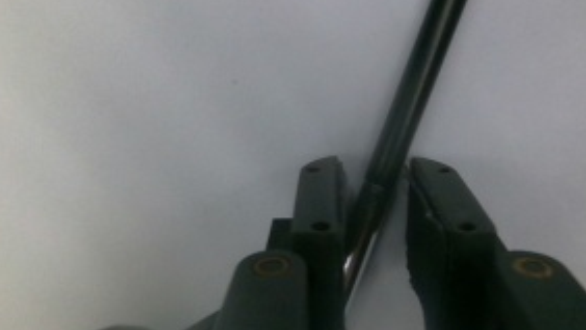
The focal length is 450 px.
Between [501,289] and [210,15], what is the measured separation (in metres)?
0.081

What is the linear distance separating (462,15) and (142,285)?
0.101 m

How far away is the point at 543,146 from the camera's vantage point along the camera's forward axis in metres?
0.100

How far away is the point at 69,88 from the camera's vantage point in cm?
11.0

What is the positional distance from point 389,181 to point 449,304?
0.031m

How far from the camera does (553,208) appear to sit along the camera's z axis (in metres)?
0.103

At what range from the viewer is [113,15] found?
10.5 cm

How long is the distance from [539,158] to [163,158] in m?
0.089

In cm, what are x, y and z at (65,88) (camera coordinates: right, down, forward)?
(-5.2, -1.8, 11.0)

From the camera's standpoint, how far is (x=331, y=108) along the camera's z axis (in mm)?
104

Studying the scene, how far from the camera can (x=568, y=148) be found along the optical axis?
0.100 m

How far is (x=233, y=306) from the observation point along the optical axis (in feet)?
0.200

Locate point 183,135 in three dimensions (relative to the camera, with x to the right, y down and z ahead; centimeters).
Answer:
(-2.5, -0.7, 10.9)

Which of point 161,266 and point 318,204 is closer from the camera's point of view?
point 318,204

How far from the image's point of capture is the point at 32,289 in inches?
4.75

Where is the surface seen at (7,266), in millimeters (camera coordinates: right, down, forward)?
(-72, 26, 120)

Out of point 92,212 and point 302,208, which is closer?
point 302,208

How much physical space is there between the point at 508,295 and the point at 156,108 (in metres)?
0.084

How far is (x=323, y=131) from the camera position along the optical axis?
10.5 centimetres

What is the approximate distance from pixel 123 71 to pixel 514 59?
89 millimetres
